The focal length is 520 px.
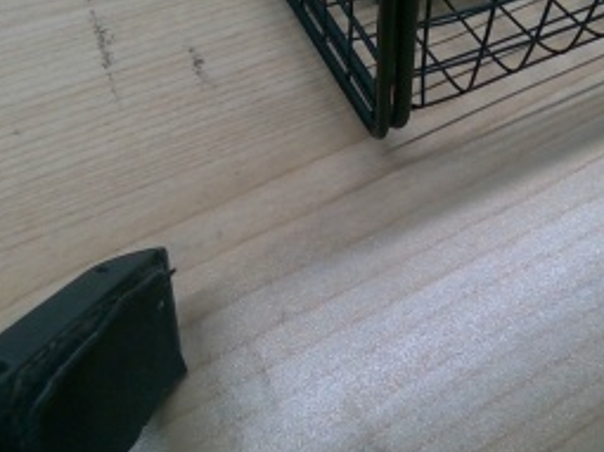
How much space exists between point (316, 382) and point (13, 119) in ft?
0.322

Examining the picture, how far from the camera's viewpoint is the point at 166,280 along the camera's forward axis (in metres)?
0.083

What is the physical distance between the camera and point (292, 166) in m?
0.118

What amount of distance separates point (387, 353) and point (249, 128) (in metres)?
0.062

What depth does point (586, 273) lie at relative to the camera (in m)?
0.097

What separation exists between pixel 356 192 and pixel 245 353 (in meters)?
0.041

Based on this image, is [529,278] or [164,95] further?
[164,95]

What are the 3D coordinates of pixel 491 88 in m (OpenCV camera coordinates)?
(0.047, -0.034, 0.122)

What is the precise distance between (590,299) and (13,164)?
5.13 inches

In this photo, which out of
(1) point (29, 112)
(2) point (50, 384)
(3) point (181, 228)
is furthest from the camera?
(1) point (29, 112)

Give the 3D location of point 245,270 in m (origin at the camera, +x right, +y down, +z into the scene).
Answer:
(-0.011, 0.009, 0.108)

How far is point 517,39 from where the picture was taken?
128mm

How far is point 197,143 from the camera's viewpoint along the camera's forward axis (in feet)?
0.409

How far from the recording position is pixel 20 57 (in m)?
0.144

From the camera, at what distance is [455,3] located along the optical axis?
0.136m

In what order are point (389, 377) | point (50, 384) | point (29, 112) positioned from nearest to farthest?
point (50, 384)
point (389, 377)
point (29, 112)

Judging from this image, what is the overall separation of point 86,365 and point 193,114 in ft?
0.253

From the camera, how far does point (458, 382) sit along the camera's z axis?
9.1 cm

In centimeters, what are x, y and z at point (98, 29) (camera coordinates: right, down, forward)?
(-5.4, -5.2, 14.6)

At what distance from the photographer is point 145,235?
0.376 ft

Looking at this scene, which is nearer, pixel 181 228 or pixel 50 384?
pixel 50 384

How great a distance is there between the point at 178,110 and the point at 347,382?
0.253ft

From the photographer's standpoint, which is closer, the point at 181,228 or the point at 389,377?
the point at 389,377
